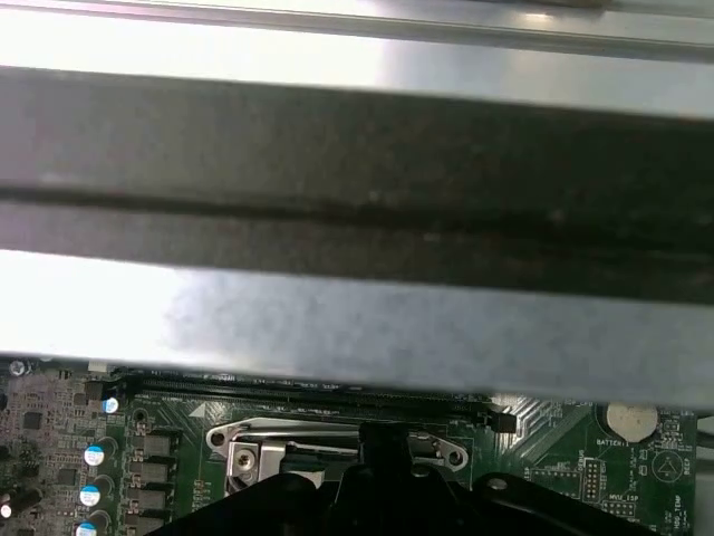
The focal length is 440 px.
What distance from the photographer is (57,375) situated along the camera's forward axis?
0.576 ft

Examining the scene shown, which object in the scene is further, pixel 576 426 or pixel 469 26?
pixel 469 26

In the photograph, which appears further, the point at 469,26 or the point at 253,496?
the point at 469,26

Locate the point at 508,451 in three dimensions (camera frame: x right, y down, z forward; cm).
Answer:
(6.1, 7.1, 17.4)

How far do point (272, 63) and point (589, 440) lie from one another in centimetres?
21.4

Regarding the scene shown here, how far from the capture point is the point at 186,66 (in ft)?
0.677

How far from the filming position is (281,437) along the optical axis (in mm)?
171

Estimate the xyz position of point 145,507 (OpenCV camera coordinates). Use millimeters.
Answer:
(-80, 89, 167)

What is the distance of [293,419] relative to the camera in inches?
6.84

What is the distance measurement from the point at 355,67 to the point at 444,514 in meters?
0.188

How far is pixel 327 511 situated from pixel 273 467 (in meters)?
0.086

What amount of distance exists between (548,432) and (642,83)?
166mm

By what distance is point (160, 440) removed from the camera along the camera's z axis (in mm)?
169

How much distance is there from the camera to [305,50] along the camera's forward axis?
20.7cm

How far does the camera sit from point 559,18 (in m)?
0.206

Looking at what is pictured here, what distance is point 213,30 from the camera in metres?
0.208

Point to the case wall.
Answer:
(357, 324)
